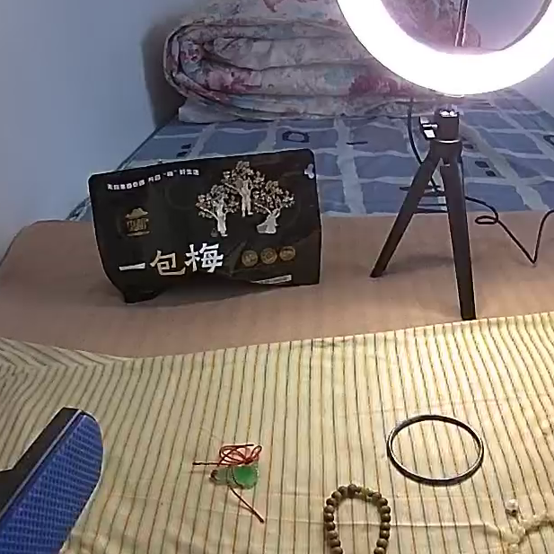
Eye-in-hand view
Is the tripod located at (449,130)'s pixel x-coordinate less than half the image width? No.
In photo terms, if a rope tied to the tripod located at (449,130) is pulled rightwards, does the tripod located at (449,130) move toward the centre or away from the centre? Away from the centre.
